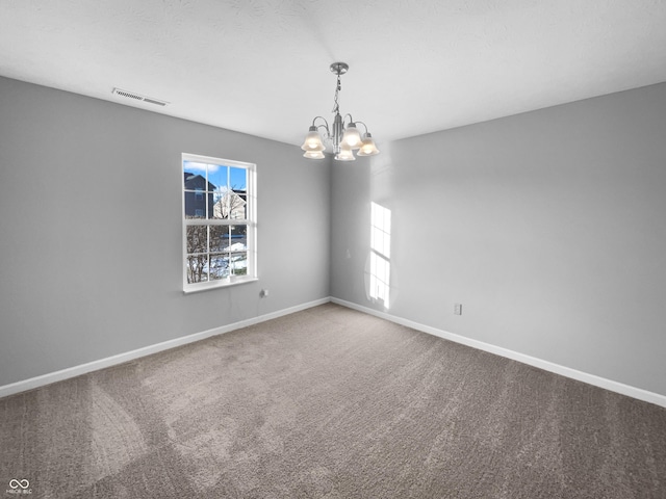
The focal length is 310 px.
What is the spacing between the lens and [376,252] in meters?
4.54

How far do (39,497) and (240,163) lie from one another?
339 cm

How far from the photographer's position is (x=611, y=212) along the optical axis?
2.66 metres

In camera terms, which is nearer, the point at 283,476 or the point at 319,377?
the point at 283,476

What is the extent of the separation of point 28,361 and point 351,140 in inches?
126

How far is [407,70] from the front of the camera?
2.26 meters

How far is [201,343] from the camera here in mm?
3562

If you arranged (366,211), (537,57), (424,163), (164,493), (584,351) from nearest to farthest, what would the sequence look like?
1. (164,493)
2. (537,57)
3. (584,351)
4. (424,163)
5. (366,211)

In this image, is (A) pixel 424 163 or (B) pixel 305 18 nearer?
(B) pixel 305 18

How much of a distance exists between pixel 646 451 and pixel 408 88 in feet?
10.0

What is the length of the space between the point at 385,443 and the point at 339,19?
8.52ft

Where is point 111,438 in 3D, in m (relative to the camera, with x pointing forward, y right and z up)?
(2.03, -1.47, -1.25)

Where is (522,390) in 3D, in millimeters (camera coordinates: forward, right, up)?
(2666, 1653, -1227)

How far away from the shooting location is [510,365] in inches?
123

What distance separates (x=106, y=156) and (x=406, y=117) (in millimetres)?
2996

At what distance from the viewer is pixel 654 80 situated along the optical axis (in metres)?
2.39

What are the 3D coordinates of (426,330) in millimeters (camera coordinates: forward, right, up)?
(3996, 1215, -1052)

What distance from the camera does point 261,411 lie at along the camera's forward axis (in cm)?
235

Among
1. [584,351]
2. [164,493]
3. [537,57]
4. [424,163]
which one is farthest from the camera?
[424,163]

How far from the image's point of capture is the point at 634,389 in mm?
2580

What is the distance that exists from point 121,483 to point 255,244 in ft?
9.30

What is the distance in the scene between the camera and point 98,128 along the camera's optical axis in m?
2.82
